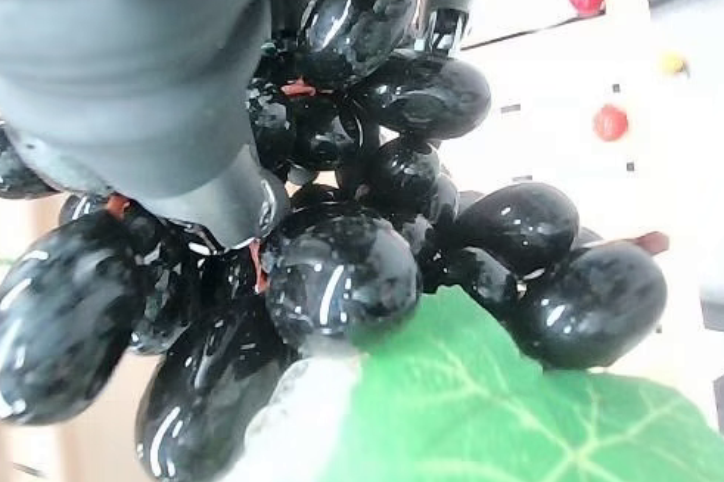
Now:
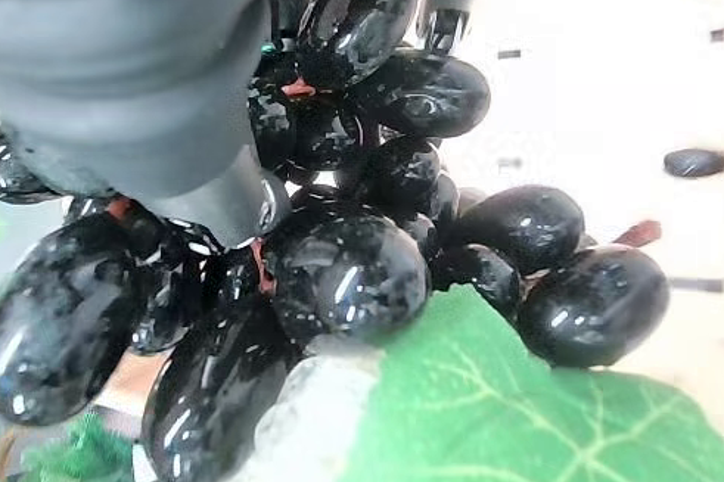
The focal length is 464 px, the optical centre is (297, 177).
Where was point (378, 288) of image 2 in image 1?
moved
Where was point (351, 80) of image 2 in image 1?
on the gripper
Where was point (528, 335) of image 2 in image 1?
on the gripper
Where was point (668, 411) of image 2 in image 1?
on the gripper
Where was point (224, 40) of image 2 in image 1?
on the gripper
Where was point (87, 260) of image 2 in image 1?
on the gripper
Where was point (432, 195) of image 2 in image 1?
on the gripper
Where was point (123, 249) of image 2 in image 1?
on the gripper
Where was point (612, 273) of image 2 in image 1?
on the gripper
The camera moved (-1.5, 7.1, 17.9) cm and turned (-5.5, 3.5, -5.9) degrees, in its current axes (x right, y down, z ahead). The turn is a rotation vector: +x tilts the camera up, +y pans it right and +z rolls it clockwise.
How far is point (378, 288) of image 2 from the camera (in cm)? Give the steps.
Same point in image 1: it moved, so can't triangulate
Depth ≈ 7.7 cm
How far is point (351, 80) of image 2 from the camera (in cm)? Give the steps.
Same point in image 1: it moves with the camera, so can't triangulate
Depth ≈ 10.5 cm
